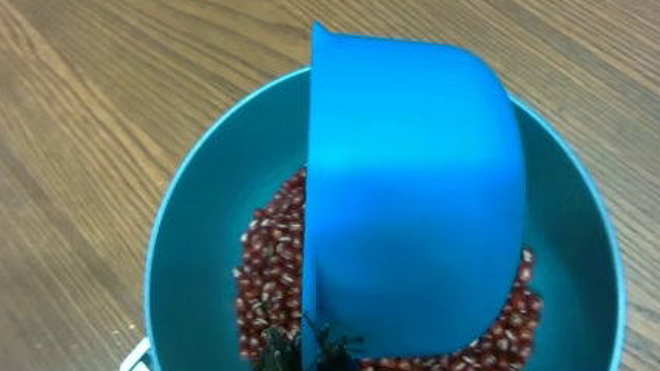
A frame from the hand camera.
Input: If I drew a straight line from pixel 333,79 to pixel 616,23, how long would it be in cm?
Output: 25.8 cm
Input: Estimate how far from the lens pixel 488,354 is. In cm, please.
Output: 20.9 cm
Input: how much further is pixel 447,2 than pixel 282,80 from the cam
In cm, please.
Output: 11.0 cm
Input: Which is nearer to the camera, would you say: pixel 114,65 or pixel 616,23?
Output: pixel 616,23
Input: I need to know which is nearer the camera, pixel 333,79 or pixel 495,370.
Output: pixel 333,79
